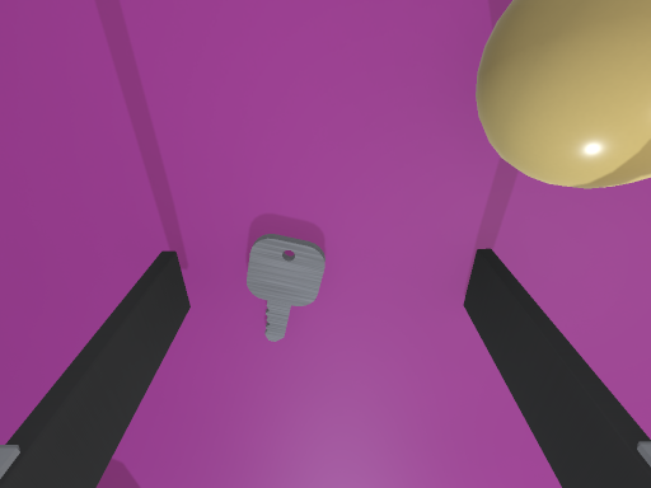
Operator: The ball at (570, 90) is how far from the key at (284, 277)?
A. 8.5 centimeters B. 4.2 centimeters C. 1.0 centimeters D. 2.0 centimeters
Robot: A.
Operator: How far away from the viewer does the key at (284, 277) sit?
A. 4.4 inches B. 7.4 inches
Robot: A.
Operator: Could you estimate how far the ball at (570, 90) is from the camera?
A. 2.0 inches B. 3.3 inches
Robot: A.
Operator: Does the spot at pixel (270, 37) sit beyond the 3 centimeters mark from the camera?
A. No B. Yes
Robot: B.
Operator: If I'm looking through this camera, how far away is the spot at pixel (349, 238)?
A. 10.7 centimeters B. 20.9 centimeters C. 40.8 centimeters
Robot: A.
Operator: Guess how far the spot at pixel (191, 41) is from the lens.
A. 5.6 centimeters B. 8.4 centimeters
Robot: B.
